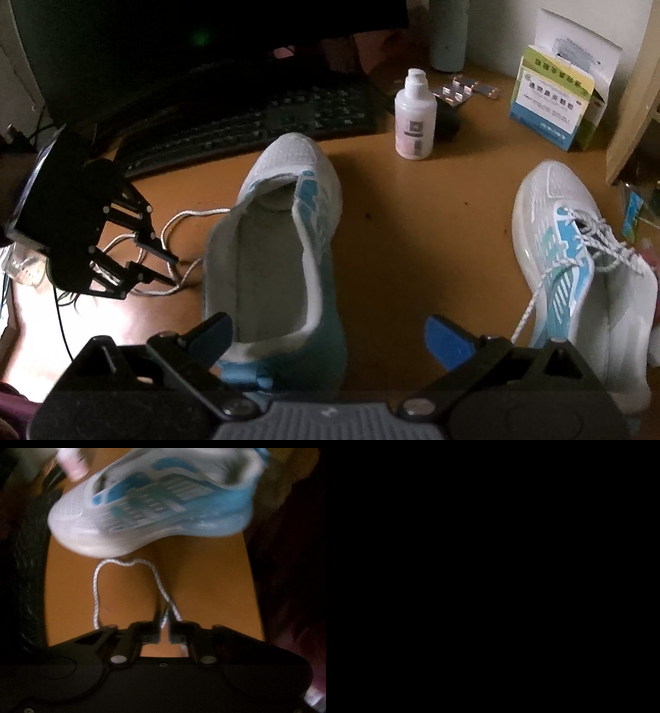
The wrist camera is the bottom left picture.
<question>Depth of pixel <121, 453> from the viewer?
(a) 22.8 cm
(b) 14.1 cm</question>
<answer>(a)</answer>
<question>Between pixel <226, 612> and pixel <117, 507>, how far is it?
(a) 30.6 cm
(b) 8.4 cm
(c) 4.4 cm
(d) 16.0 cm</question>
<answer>(d)</answer>
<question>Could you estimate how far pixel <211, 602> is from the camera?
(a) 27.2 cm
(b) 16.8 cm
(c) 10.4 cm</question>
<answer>(b)</answer>
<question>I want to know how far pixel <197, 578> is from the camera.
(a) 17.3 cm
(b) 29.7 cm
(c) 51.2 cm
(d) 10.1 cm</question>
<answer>(a)</answer>
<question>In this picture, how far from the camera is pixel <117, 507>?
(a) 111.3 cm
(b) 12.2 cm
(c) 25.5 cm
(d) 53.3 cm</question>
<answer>(b)</answer>
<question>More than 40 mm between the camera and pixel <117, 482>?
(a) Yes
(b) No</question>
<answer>(a)</answer>
